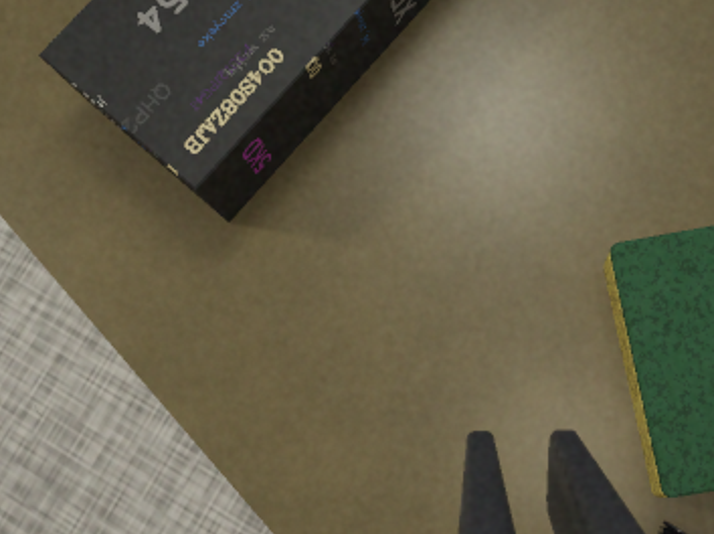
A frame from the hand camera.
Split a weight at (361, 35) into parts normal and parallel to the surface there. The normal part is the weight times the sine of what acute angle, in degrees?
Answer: ~0°.
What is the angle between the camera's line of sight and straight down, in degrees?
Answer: ~16°.
